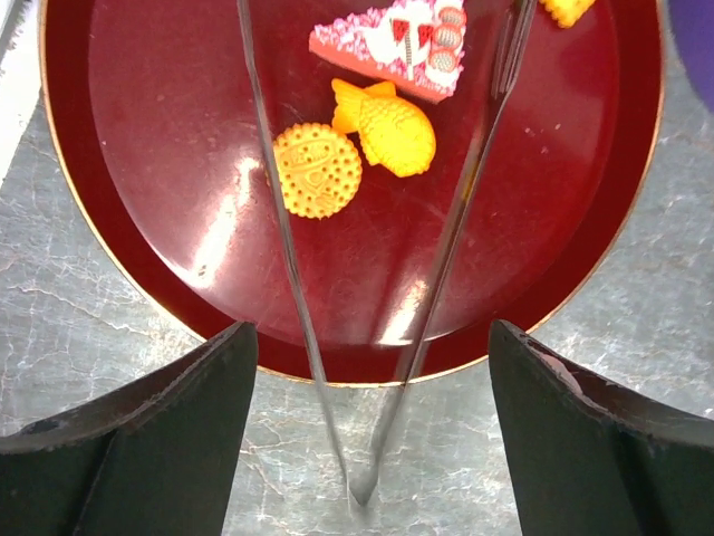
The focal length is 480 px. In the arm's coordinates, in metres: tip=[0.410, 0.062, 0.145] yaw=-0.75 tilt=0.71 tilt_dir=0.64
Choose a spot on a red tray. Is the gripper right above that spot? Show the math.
Red tray: at (147, 89)
Spot straight below the gripper: (338, 261)
Error right in the image ≈ -0.093 m
Error up in the image ≈ 0.090 m
Image right, in the arm's axes = (cos(yaw), sin(yaw)) = (cos(-0.75), sin(-0.75)) = (0.732, -0.682)
Image up, in the arm's axes = (-sin(yaw), cos(yaw)) = (0.682, 0.732)
Move = error right × image right + error up × image up = -0.093 × (0.732, -0.682) + 0.090 × (0.682, 0.732) = (-0.007, 0.129) m
Target = tip + move = (0.410, 0.062) + (-0.007, 0.129) = (0.403, 0.191) m
Length of the move = √((-0.007)² + 0.129²) = 0.129 m
Lined up (within 0.02 m)? 0.129 ≥ 0.02, so no
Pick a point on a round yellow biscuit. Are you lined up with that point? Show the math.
Round yellow biscuit: at (315, 153)
Spot straight below the gripper: (338, 261)
Error right in the image ≈ -0.011 m
Error up in the image ≈ 0.058 m
Image right, in the arm's axes = (cos(yaw), sin(yaw)) = (cos(-0.75), sin(-0.75)) = (0.732, -0.682)
Image up, in the arm's axes = (-sin(yaw), cos(yaw)) = (0.682, 0.732)
Move = error right × image right + error up × image up = -0.011 × (0.732, -0.682) + 0.058 × (0.682, 0.732) = (0.032, 0.050) m
Target = tip + move = (0.410, 0.062) + (0.032, 0.050) = (0.442, 0.112) m
Length of the move = √(0.032² + 0.050²) = 0.059 m
Lined up (within 0.02 m)? 0.059 ≥ 0.02, so no
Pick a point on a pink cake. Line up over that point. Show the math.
Pink cake: at (397, 44)
Spot straight below the gripper: (338, 261)
Error right in the image ≈ 0.026 m
Error up in the image ≈ 0.105 m
Image right, in the arm's axes = (cos(yaw), sin(yaw)) = (cos(-0.75), sin(-0.75)) = (0.732, -0.682)
Image up, in the arm's axes = (-sin(yaw), cos(yaw)) = (0.682, 0.732)
Move = error right × image right + error up × image up = 0.026 × (0.732, -0.682) + 0.105 × (0.682, 0.732) = (0.091, 0.059) m
Target = tip + move = (0.410, 0.062) + (0.091, 0.059) = (0.501, 0.121) m
Length of the move = √(0.091² + 0.059²) = 0.108 m
Lined up already (within 0.02 m)? 0.108 ≥ 0.02, so no
